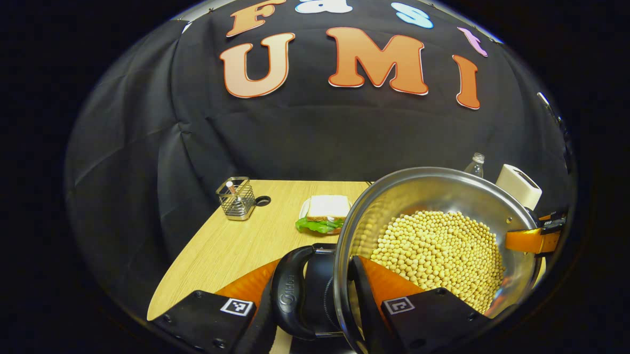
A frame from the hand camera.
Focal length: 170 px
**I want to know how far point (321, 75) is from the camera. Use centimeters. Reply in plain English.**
From the viewpoint of this photo, point (321, 75) is 44.2 centimetres away.

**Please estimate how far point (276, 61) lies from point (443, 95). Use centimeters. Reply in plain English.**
The 3D distance between point (276, 61) and point (443, 95) comes to 56.3 centimetres.

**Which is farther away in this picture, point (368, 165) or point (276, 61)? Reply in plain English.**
Depth comparison of point (368, 165) and point (276, 61): the farther is point (368, 165).

